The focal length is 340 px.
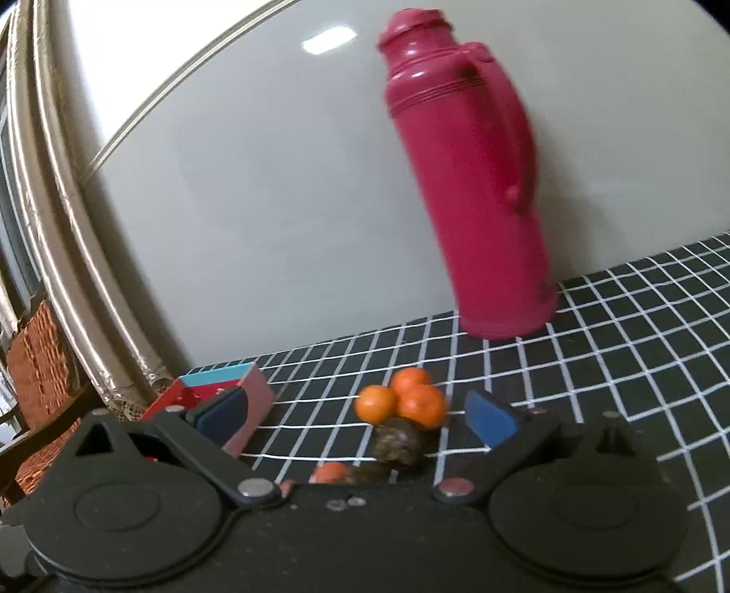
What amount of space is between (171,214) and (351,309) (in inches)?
15.86

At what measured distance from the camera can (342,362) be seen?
46.6 cm

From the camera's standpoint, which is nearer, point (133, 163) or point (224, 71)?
point (224, 71)

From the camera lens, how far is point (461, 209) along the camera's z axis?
320mm

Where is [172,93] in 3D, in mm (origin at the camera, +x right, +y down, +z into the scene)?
(-339, -403, 463)

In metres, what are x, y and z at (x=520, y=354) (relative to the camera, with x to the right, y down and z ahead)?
(0.173, 0.045, 0.324)

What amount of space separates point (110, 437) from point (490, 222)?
33.7cm

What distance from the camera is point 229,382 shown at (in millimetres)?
455

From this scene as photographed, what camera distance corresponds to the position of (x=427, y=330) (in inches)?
17.75

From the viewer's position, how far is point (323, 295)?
1.835 ft

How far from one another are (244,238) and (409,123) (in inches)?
14.12

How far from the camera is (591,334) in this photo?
293 millimetres

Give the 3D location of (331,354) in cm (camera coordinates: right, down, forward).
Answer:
(-3.6, 6.4, 49.8)

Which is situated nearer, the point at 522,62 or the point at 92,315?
the point at 522,62

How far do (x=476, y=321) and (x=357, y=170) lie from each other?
26.4cm

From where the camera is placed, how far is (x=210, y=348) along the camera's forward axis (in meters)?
0.707

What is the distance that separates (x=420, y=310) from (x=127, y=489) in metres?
0.493

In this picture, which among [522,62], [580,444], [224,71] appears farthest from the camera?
[224,71]

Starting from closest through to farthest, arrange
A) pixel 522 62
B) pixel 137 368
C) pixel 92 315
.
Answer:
pixel 522 62 → pixel 92 315 → pixel 137 368

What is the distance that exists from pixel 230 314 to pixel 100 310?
0.348m

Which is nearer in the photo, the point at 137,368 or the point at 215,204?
the point at 215,204

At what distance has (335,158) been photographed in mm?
453

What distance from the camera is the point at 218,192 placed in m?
0.529
